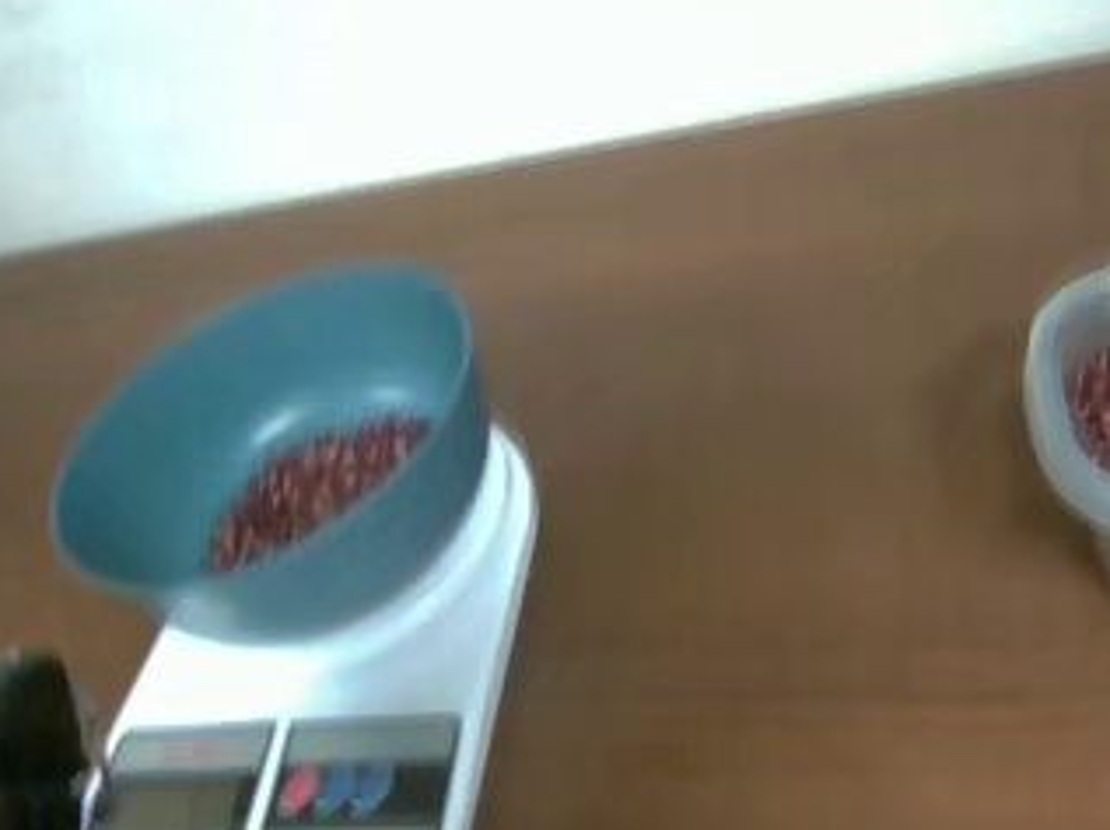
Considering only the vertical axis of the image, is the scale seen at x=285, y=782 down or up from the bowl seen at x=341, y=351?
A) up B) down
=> B
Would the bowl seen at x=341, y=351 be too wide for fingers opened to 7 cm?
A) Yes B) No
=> A
